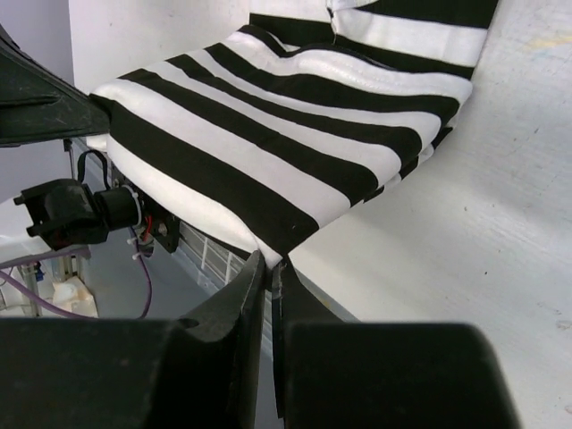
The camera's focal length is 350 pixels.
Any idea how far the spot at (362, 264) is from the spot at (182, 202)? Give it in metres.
Approximately 0.174 m.
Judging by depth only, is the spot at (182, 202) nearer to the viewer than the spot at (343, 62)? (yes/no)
Yes.
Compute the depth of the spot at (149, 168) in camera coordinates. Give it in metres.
It's roughly 0.184 m from the lens.
